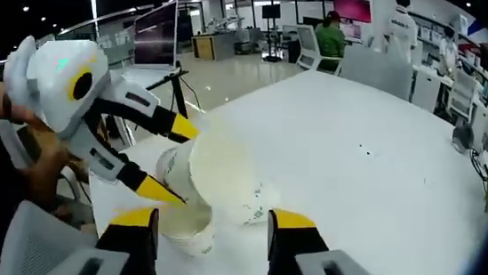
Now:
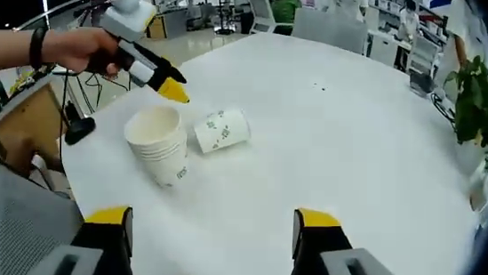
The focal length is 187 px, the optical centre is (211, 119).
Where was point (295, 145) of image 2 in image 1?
[326, 224]
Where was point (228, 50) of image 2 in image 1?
[274, 91]
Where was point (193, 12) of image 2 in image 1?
[241, 35]
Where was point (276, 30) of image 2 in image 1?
[320, 65]
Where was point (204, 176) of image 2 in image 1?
[229, 248]
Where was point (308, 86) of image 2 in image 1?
[352, 148]
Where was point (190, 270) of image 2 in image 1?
out of view
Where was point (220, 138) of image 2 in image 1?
[252, 217]
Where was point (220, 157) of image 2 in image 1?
[249, 229]
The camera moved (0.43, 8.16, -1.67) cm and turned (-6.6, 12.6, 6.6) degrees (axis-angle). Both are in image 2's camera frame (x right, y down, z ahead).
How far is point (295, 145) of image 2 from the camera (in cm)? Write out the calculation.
Match in image 1: (326, 224)
Lens distortion: too large to triangulate
Depth ≈ 31.1 cm
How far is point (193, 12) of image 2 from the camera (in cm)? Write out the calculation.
Match in image 1: (241, 35)
Lens distortion: too large to triangulate
Depth ≈ 454.0 cm
